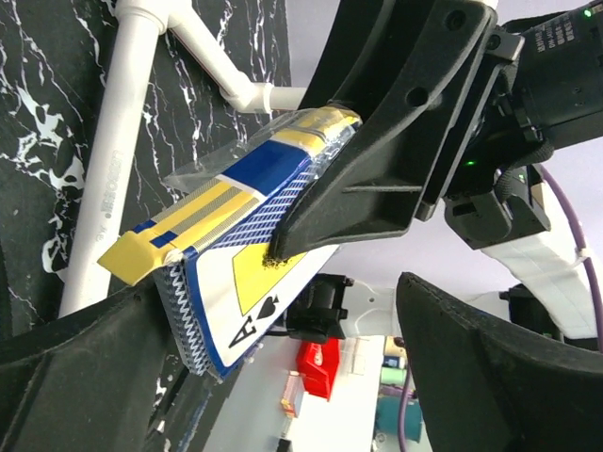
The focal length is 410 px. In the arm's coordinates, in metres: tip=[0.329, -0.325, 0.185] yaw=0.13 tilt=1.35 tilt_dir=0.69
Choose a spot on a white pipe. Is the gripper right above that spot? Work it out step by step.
White pipe: pixel (83, 291)
Spot straight below the gripper: (274, 277)
Gap right in the picture: about 0.053 m, ignoring height (the point only appears left of the landing spot because of the viewpoint)
Gap up in the picture: about -0.052 m
Picture right, in the arm's axes = (cos(yaw), sin(yaw)) = (cos(0.13), sin(0.13)) = (0.992, 0.130)
Picture up, in the arm's axes = (-sin(yaw), cos(yaw)) = (-0.130, 0.992)
Move = gap right * picture right + gap up * picture up = 0.053 * (0.992, 0.130) + (-0.052) * (-0.130, 0.992) = (0.059, -0.045) m
Goal = tip + move = (0.329, -0.325) + (0.059, -0.045) = (0.388, -0.370) m
Distance to move = sqrt(0.059^2 + (-0.045)^2) = 0.074 m
Lined up (within 0.02 m)? 0.074 >= 0.02, so no
